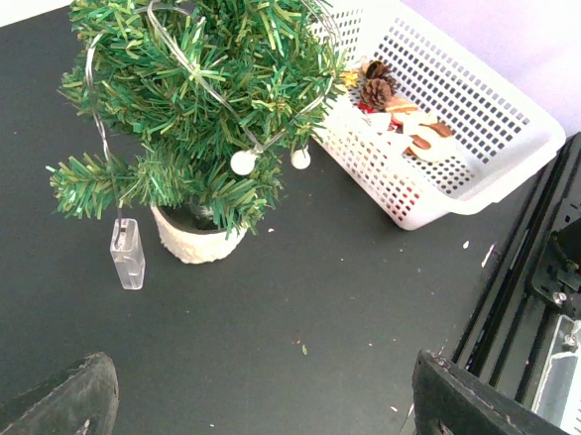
How far does the camera sit from the tree located at (258, 52)? ~209 mm
Tell me the sideways distance I'd have to cover to line up with the tree located at (258, 52). 6 mm left
